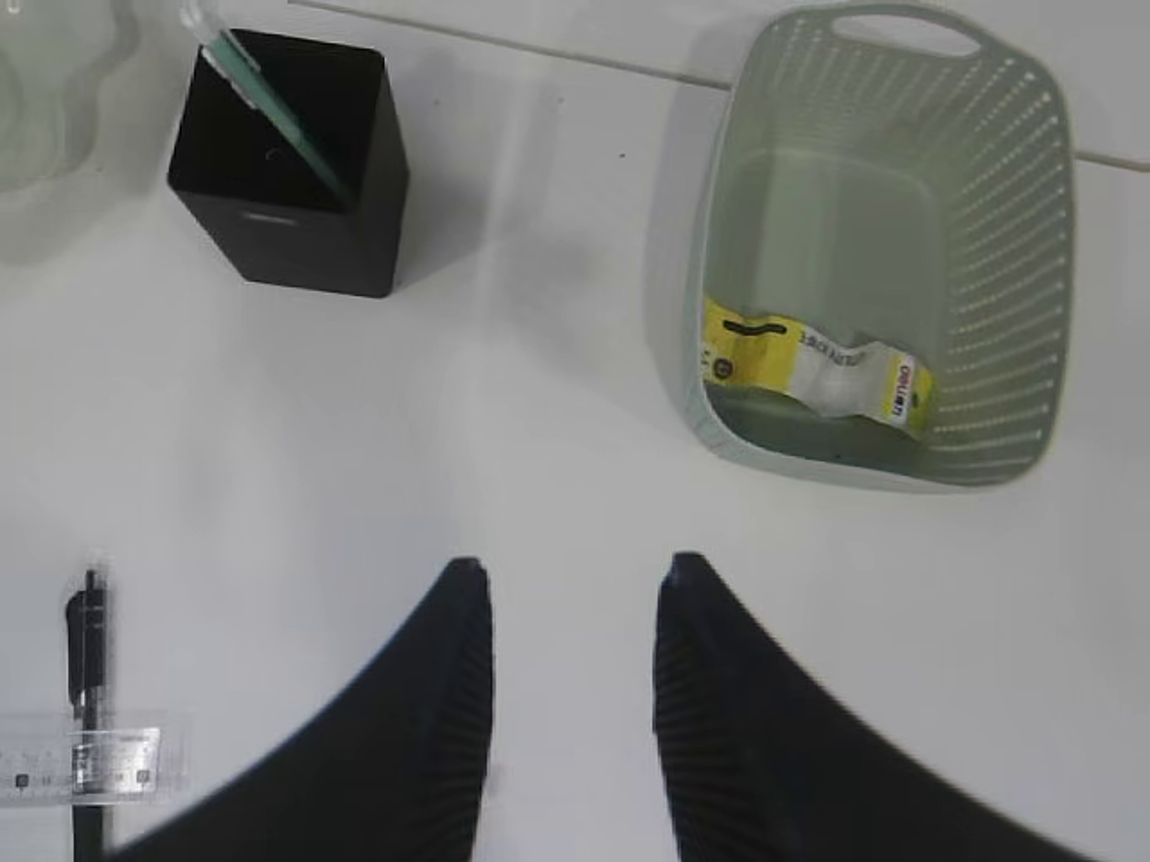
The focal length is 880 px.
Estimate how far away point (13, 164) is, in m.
0.448
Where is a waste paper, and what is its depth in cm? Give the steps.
Location: (818, 365)
Endpoints: (804, 404), (822, 335)
Apparent span = √((822 − 804)² + (404 − 335)²) = 71 px
Real span ≈ 3.6 cm
Distance = focal length × real span ÷ apparent span = 880 × 3.6 ÷ 71 = 44.6 cm
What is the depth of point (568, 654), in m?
0.412
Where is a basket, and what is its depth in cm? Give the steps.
Location: (1034, 272)
Endpoints: (696, 215), (1073, 273)
Apparent span = √((1073 − 696)² + (273 − 215)²) = 381 px
Real span ≈ 16.1 cm
Distance = focal length × real span ÷ apparent span = 880 × 16.1 ÷ 381 = 37.2 cm
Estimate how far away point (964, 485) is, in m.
0.360
